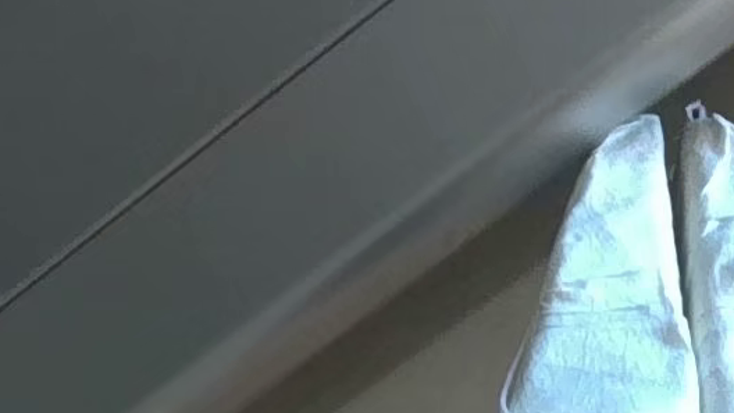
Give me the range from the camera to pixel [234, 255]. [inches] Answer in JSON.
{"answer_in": 4.8}
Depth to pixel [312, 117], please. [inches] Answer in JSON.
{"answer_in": 4.7}
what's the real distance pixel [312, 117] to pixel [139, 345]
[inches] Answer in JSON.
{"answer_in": 1.5}
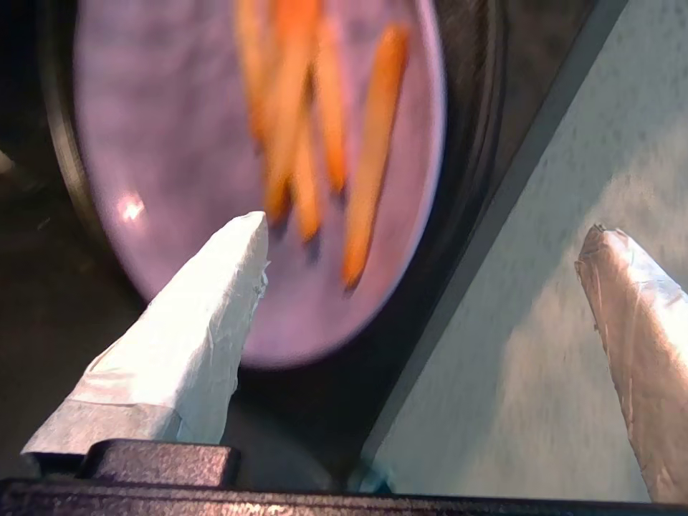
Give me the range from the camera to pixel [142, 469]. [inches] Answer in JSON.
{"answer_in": 2.4}
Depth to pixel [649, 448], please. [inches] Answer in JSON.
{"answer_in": 3.3}
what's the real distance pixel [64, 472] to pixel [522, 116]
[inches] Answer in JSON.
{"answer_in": 5.9}
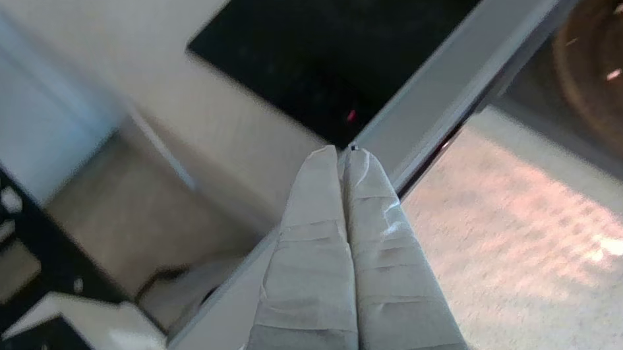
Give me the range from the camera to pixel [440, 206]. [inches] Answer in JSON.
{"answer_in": 19.8}
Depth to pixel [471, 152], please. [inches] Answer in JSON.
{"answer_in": 20.7}
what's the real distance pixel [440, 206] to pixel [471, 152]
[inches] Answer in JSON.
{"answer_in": 3.2}
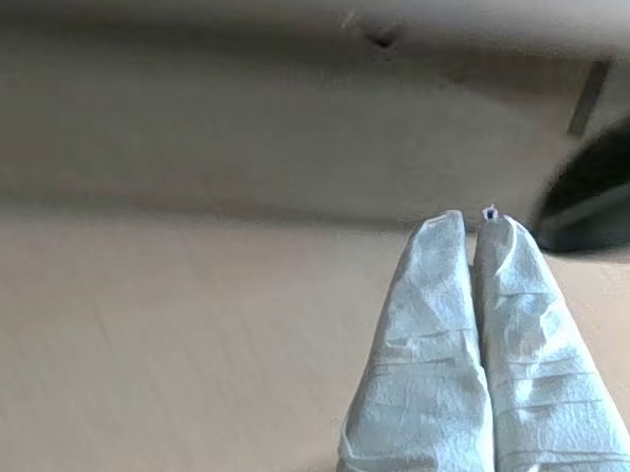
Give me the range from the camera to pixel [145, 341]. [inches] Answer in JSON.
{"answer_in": 15.1}
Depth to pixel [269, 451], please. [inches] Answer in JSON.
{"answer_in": 14.9}
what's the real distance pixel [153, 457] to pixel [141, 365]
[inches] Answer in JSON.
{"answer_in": 2.0}
